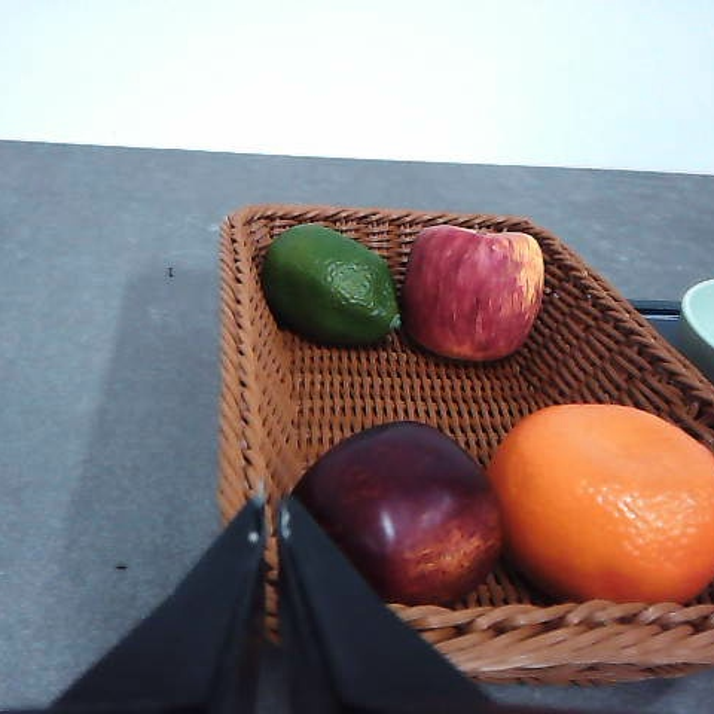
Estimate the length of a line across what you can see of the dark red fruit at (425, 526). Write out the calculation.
Physical span ≈ 5.9 cm
Edge pixels: (351, 437), (476, 586)
Span in the image = √((476 - 351)² + (586 - 437)²) = 194 px
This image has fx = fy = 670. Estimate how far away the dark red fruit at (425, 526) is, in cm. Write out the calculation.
Depth = focal length · physical span / span in the image = 670 · 5.9 / 194 = 20.4 cm
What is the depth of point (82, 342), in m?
0.384
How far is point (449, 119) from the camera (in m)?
0.705
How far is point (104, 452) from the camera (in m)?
0.309
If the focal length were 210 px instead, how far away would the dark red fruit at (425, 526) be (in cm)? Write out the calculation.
Depth = focal length · physical span / span in the image = 210 · 5.9 / 194 = 6.4 cm
